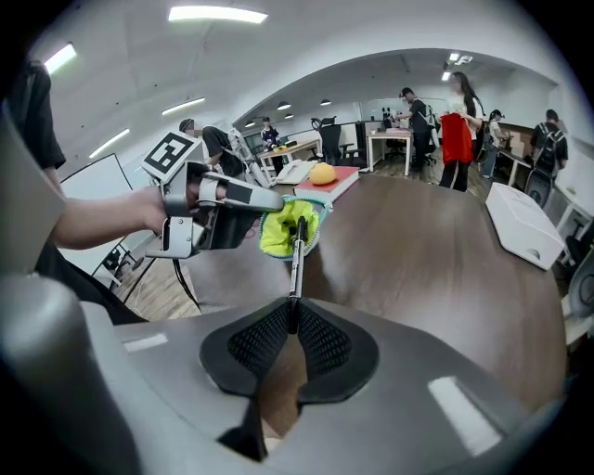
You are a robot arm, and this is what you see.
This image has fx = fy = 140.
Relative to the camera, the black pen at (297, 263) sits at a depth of 5.1 in.
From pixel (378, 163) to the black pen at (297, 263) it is 149.1 in.
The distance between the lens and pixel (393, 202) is 15.6 in.
